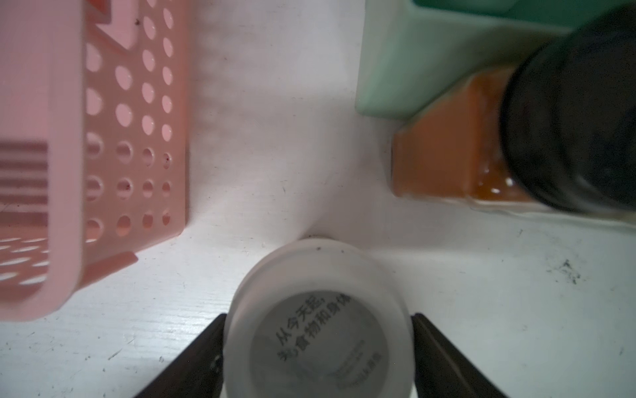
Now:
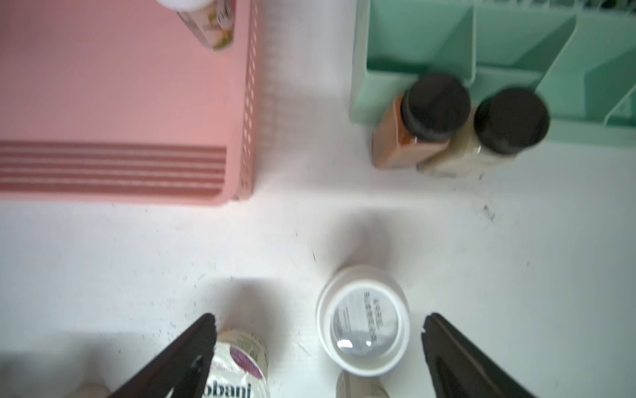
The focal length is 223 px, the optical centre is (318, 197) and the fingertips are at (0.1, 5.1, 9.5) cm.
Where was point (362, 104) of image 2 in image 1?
[387, 78]
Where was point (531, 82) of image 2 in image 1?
out of view
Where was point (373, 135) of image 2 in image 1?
[398, 136]
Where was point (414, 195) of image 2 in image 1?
[454, 241]
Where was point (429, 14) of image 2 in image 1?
out of view
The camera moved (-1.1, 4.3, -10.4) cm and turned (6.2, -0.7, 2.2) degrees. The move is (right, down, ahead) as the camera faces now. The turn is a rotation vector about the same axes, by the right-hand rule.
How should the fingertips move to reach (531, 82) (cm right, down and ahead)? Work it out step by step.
In image 1: out of view, so can't triangulate
Depth ~ 20.5 cm
Right of the camera ~ 19.7 cm
Down from the camera ~ -9.9 cm
Offset = (right, down, depth) - fingertips = (19.7, -9.9, 20.5) - (0.1, 5.1, 9.5) = (19.6, -15.0, 11.0) cm
Would the fingertips close on that exact spot? no
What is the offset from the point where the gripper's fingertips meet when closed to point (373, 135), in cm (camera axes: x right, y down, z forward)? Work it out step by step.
In image 1: (398, 136)
Lens distortion: small
With the camera's turn undone = (398, 136) rotated by (-6.2, 0.7, -2.2) degrees = (397, 158)
Parallax in x = 397 - 373 = 24 px
Pixels from centre = 397 - 318 = 79 px
Depth = (focal length * move right - pixels from centre * move ahead) / parallax = (223 * (-1.1) - 79 * (-10.4)) / 24 = (-245.3 - (-821.6)) / 24 = 576.3 / 24 = 24.0 cm
Right of the camera ~ 6.0 cm
Down from the camera ~ -6.2 cm
Offset = (right, down, depth) - fingertips = (6.0, -6.2, 24.0) - (0.1, 5.1, 9.5) = (5.9, -11.3, 14.5) cm
Would the fingertips close on that exact spot? no
